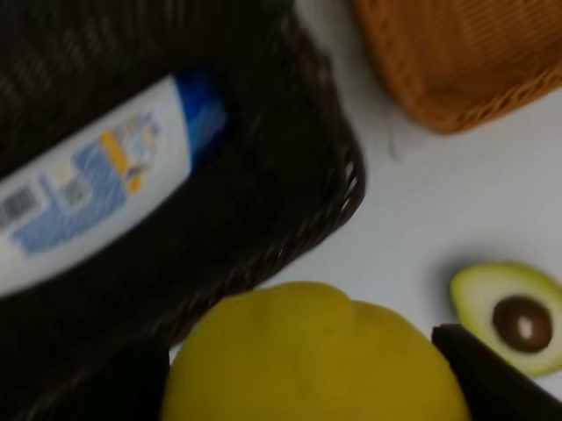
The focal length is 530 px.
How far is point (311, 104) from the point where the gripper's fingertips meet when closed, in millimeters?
180

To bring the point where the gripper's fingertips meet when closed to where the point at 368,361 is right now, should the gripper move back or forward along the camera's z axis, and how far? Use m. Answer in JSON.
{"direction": "back", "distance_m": 0.036}

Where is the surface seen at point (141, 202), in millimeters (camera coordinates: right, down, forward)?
(-86, -7, 318)

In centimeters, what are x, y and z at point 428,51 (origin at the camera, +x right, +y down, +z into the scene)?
(10.3, -11.8, 38.8)

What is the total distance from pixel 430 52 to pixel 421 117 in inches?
2.98

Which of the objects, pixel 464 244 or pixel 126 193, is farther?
pixel 464 244

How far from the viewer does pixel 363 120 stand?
1.251ft

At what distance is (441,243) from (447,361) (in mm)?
292

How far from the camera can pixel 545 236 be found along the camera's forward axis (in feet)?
1.29

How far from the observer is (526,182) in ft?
1.30

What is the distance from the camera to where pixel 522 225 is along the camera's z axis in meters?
0.39

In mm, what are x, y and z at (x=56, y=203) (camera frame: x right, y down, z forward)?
(-129, -6, 302)

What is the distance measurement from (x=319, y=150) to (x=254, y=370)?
0.21m

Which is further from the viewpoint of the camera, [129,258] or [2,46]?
[129,258]

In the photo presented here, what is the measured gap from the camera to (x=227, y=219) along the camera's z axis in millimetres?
348

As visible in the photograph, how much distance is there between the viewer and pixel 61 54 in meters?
0.32

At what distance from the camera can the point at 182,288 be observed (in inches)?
12.79

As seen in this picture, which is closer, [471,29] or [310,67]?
[310,67]

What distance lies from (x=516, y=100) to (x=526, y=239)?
0.338ft

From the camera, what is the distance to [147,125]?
314 millimetres

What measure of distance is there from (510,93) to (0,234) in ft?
1.06

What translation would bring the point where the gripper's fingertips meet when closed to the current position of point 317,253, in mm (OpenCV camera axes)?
(19, -3, 242)

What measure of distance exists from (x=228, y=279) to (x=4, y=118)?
0.604 ft

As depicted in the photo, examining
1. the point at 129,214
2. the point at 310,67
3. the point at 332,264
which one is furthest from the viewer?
the point at 332,264

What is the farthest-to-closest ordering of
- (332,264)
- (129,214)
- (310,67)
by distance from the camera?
(332,264)
(129,214)
(310,67)

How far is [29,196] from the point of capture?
0.984 ft

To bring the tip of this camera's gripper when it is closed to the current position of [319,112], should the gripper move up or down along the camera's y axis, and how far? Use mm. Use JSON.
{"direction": "up", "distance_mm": 83}
